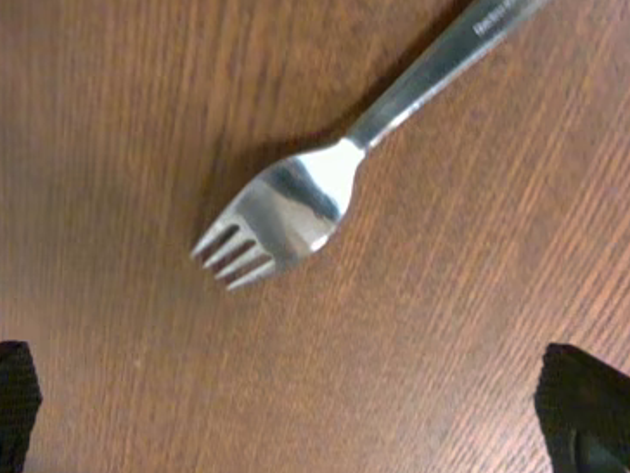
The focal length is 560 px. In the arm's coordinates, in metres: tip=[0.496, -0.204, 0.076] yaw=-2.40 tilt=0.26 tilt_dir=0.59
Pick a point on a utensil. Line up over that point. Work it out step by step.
Utensil: at (279, 219)
Going straight down, the gripper lands at: (345, 197)
Error right in the picture ≈ -0.019 m
Error up in the picture ≈ -0.009 m
Picture right, in the arm's axes = (cos(yaw), sin(yaw)) = (cos(-2.40), sin(-2.40)) = (-0.737, -0.675)
Picture up, in the arm's axes = (-sin(yaw), cos(yaw)) = (0.675, -0.737)
Move = error right · picture right + error up · picture up = -0.019 · (-0.737, -0.675) + (-0.009) · (0.675, -0.737) = (0.008, 0.019) m
Target = tip + move = (0.496, -0.204) + (0.008, 0.019) = (0.504, -0.185) m
Distance to move = √(0.008² + 0.019²) = 0.021 m
Lined up before moving (within 0.02 m)? 0.021 ≥ 0.02, so no
